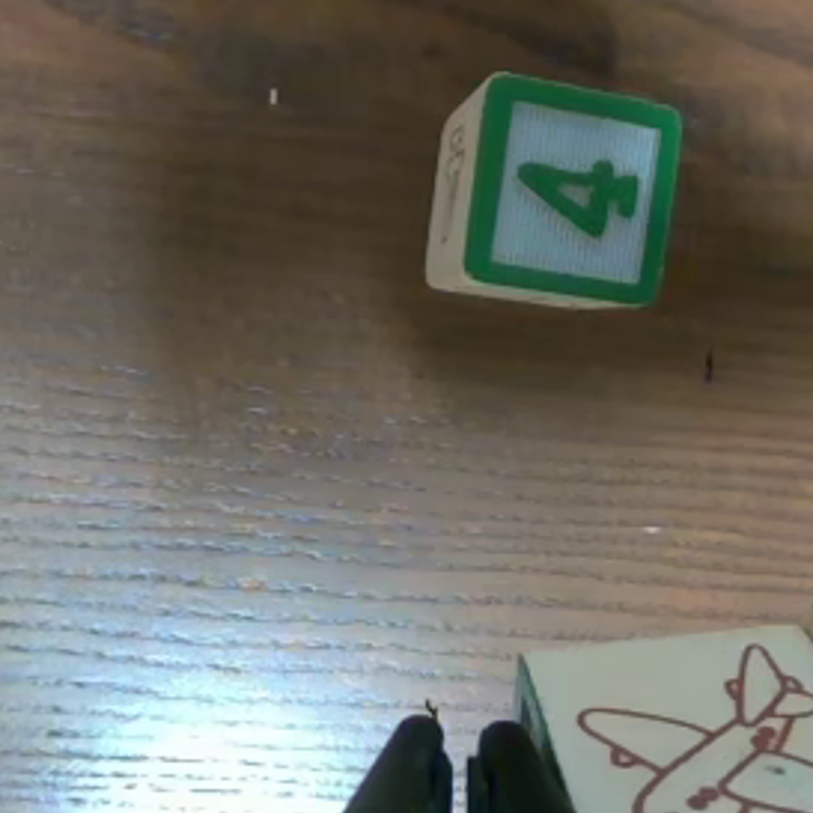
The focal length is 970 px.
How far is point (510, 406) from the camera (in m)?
0.170
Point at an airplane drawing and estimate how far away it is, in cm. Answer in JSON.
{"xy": [728, 778], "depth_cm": 8.4}
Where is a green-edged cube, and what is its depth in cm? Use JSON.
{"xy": [555, 192], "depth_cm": 13.7}
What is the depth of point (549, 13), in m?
0.164
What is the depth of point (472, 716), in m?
0.175
